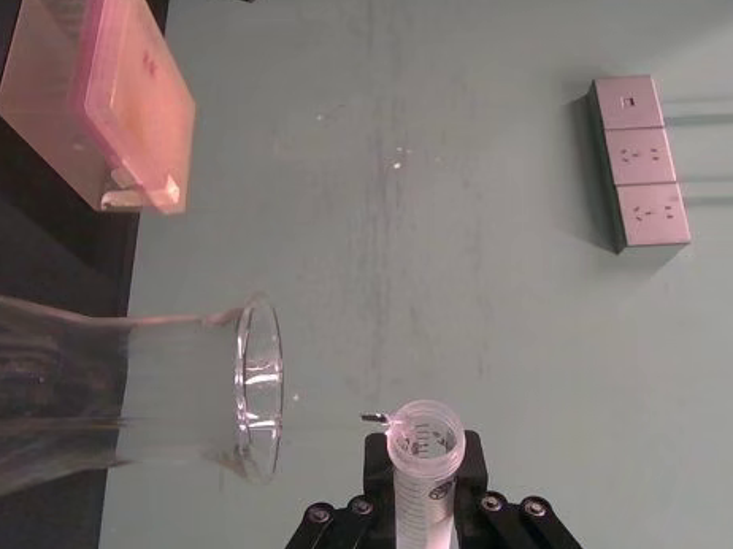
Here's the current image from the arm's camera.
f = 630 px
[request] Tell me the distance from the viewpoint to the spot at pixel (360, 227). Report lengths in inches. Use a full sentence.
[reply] From where the picture was taken, the spot at pixel (360, 227) is about 33 in away.
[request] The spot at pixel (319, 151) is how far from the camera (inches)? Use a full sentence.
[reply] By my estimate, the spot at pixel (319, 151) is 34 in from the camera.
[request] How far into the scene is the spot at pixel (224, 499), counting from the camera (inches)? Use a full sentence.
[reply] From where the picture was taken, the spot at pixel (224, 499) is about 29 in away.
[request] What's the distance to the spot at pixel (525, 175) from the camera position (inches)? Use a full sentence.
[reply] Looking through the camera, the spot at pixel (525, 175) is about 34 in away.
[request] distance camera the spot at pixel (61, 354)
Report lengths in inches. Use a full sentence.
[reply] Looking through the camera, the spot at pixel (61, 354) is about 6 in away.
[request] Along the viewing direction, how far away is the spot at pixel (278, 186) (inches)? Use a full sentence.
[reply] From where the picture was taken, the spot at pixel (278, 186) is about 34 in away.
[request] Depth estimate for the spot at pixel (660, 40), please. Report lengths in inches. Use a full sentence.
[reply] Relative to the camera, the spot at pixel (660, 40) sits at a depth of 36 in.
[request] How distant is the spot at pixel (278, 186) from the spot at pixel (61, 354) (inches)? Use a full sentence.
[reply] distance from the spot at pixel (61, 354) to the spot at pixel (278, 186) is roughly 29 in
